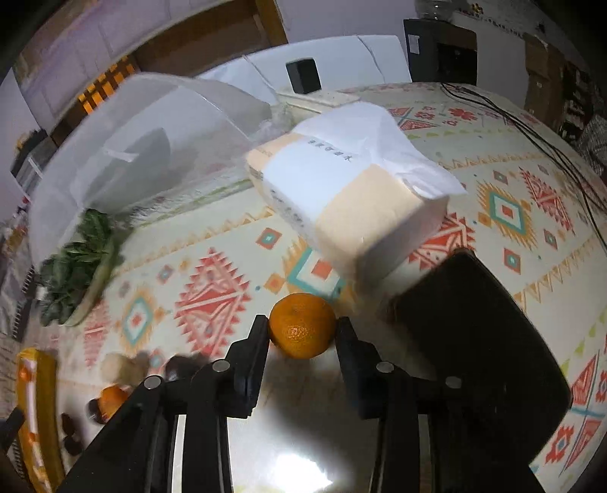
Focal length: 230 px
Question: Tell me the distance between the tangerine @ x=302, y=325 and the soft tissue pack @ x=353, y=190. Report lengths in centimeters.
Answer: 7.3 cm

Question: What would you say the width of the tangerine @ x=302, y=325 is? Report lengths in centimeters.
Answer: 3.3 cm

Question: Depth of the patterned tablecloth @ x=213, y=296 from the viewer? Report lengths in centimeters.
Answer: 17.7 cm

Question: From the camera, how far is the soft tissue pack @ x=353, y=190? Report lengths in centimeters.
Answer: 11.7 cm

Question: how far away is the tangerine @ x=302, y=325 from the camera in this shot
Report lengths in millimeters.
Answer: 107 mm

